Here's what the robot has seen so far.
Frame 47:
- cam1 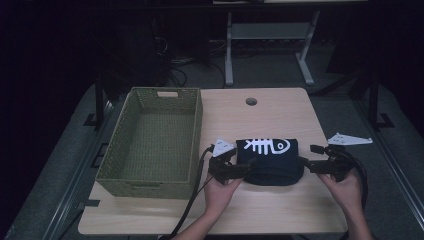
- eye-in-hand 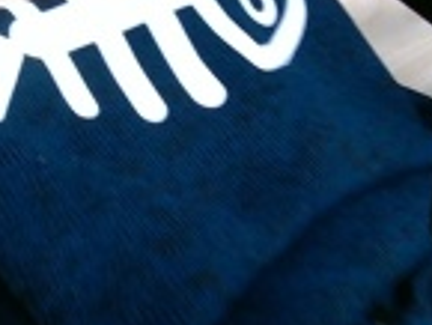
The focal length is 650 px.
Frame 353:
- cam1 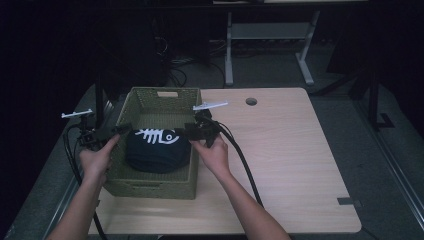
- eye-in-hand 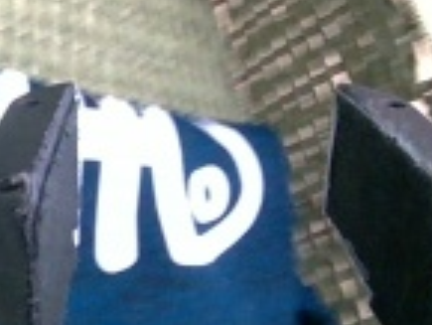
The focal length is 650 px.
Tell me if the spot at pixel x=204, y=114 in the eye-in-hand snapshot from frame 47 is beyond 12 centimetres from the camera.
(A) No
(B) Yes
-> B
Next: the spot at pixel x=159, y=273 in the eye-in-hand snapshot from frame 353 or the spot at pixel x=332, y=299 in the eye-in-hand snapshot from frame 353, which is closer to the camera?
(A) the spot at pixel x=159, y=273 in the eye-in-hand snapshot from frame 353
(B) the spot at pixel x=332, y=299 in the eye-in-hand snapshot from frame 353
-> A
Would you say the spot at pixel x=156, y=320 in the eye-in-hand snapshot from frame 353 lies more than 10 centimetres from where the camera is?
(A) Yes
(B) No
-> A
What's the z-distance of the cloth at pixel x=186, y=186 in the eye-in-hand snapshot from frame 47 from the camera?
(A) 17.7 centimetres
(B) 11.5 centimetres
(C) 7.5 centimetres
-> A
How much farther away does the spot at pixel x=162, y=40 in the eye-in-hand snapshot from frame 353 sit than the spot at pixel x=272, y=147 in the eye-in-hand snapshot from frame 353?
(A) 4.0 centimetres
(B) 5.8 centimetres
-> B
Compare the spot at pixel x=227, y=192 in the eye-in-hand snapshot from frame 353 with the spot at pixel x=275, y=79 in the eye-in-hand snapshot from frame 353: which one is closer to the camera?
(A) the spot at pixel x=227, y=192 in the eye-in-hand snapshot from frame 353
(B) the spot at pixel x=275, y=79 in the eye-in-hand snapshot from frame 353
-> A
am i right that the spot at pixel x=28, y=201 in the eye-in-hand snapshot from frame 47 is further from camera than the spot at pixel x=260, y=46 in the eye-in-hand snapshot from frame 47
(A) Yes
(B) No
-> B
